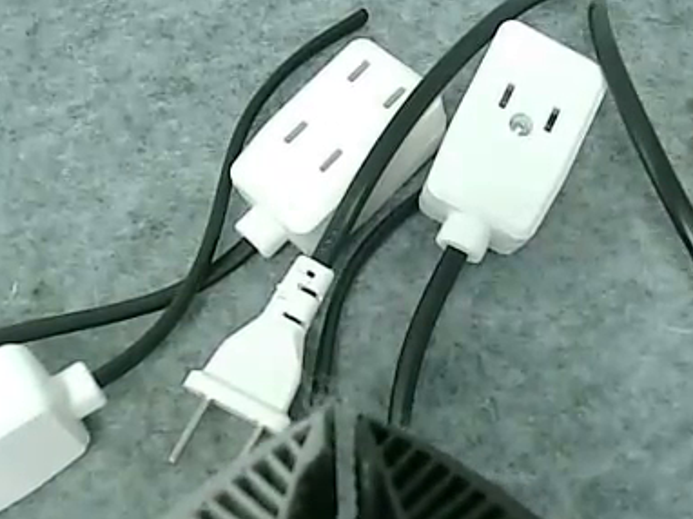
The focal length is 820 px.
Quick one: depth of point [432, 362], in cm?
17.0 cm.
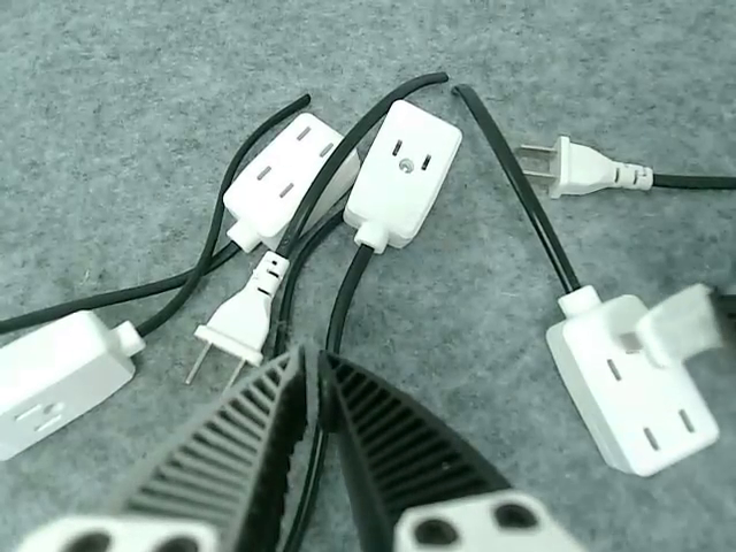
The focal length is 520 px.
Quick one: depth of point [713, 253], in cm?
17.8 cm.
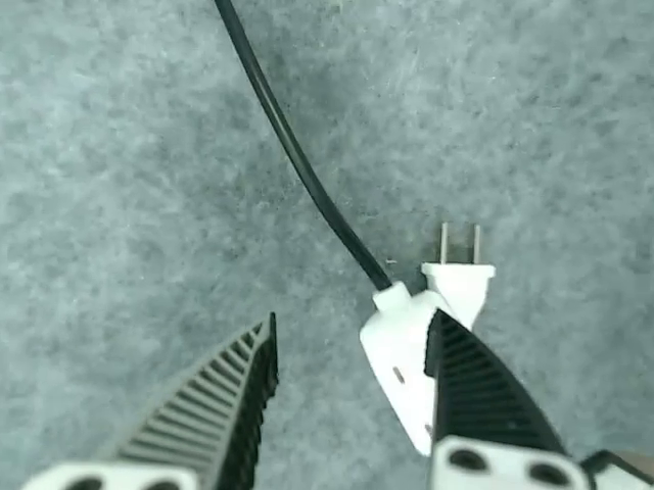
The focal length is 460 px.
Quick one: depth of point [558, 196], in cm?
16.2 cm.
